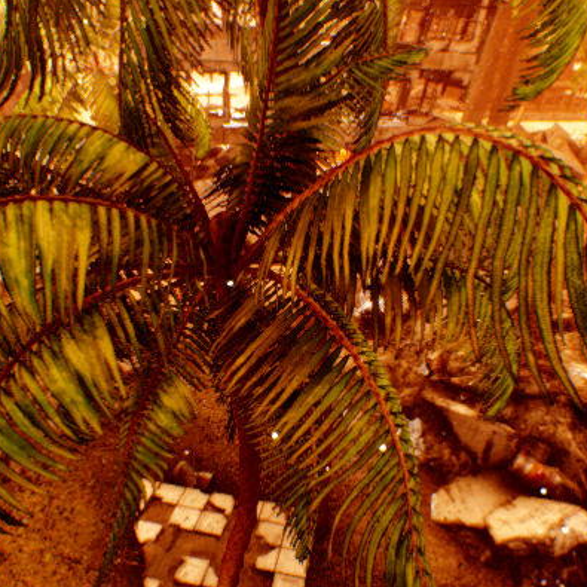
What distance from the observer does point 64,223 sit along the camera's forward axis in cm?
202

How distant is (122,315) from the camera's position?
2305mm

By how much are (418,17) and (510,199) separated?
68817mm

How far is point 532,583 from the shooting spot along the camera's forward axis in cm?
832

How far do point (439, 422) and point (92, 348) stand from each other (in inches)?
406

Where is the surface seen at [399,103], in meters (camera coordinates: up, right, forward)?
(10.79, 6.05, 28.12)

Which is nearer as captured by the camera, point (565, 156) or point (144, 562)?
point (144, 562)

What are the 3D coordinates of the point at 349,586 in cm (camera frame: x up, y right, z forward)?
(-528, 102, 819)

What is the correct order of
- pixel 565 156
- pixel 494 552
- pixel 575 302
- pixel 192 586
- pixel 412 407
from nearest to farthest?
1. pixel 575 302
2. pixel 192 586
3. pixel 494 552
4. pixel 412 407
5. pixel 565 156

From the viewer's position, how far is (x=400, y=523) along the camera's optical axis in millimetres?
2046

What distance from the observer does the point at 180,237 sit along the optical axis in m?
2.76

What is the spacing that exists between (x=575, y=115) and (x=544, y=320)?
68470mm

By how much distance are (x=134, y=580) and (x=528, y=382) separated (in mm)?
9242

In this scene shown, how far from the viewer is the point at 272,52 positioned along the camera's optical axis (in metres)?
2.63

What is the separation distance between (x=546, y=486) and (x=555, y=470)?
1.39m

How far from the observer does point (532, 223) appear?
4.89 ft

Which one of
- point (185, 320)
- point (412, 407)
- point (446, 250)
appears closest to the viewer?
point (446, 250)

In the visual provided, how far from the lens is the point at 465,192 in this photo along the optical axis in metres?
1.62

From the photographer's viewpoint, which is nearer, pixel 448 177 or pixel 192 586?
pixel 448 177

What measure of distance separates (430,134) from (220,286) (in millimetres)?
1822

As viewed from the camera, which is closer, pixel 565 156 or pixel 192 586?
pixel 192 586

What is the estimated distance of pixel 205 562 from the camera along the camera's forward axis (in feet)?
26.1

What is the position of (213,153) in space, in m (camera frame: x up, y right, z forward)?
(7.17, -4.17, 25.32)
